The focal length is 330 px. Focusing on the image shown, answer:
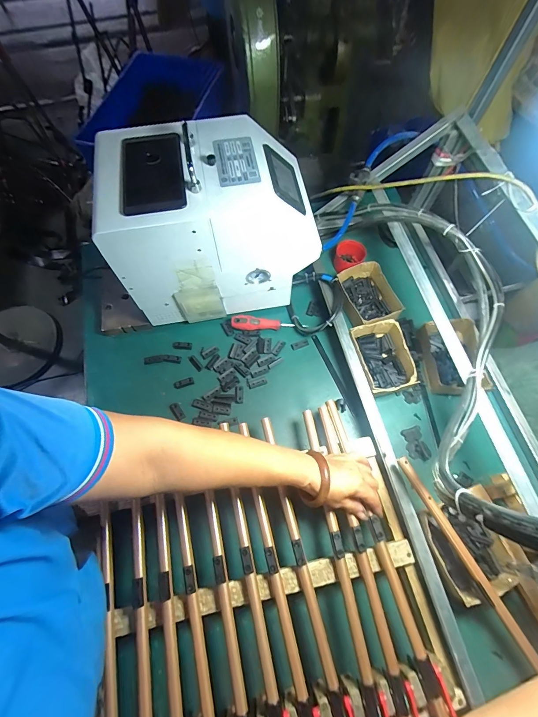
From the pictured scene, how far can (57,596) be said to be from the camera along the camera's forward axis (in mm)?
293

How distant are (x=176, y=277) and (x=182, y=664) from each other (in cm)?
60.2

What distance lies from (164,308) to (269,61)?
57.9 cm

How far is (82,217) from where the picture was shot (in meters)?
1.319

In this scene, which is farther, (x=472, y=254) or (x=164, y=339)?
(x=164, y=339)

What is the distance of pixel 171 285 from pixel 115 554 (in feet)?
1.554

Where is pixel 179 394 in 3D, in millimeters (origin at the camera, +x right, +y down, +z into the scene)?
(-182, 74, 665)

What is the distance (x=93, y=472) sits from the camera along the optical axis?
276 millimetres

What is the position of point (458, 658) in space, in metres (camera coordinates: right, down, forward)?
(0.261, 0.412, 0.451)

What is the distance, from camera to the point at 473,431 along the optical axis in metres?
0.612

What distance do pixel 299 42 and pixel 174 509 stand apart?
111.4 cm

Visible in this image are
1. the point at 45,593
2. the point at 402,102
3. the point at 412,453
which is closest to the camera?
the point at 45,593

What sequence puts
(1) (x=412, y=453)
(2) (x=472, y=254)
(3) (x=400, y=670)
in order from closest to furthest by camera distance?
(3) (x=400, y=670), (2) (x=472, y=254), (1) (x=412, y=453)

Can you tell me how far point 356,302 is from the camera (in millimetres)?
736

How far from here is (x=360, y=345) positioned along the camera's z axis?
0.678 m

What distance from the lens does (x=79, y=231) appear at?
151.0 centimetres

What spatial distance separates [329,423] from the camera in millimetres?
589

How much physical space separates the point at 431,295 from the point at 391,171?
11.02 inches

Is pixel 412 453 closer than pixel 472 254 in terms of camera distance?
No

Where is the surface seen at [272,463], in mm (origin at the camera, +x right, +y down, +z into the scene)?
(5, 137, 426)

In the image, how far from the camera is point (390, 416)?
0.640m

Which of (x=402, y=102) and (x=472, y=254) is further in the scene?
(x=402, y=102)

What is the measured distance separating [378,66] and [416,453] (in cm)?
153.2
